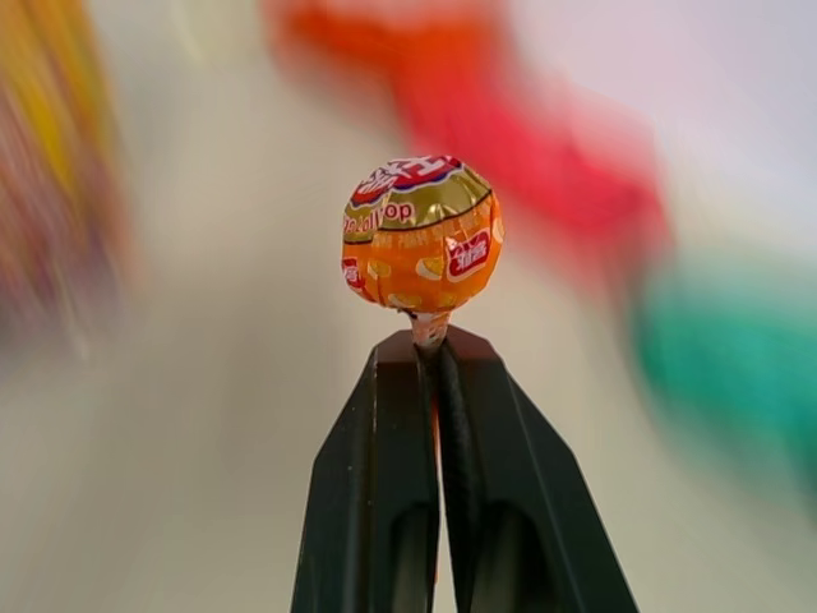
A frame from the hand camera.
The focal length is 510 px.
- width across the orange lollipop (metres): 0.028
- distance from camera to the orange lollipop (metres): 0.080
